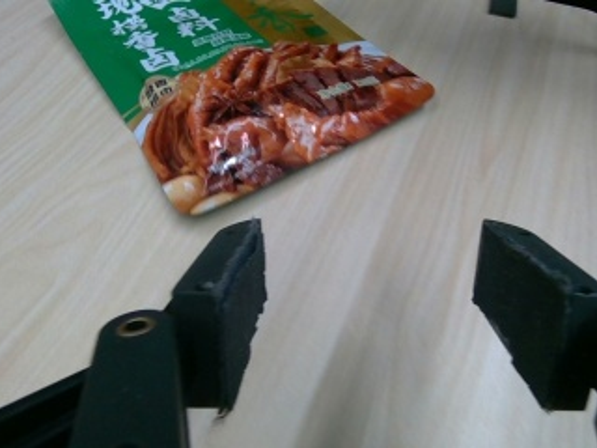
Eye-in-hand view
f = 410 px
Q1. Please report the distance between the lens and point (277, 182).
Options: 46.7 centimeters | 14.1 centimeters | 21.0 centimeters | 31.3 centimeters
A1. 21.0 centimeters

Q2. Is point (431, 210) nearer than 10 centimeters to the camera or not?
Options: No | Yes
A2. No

Q3. In this picture, how far from the camera is point (362, 168)?
Options: 21.2 centimeters | 10.1 centimeters
A3. 21.2 centimeters

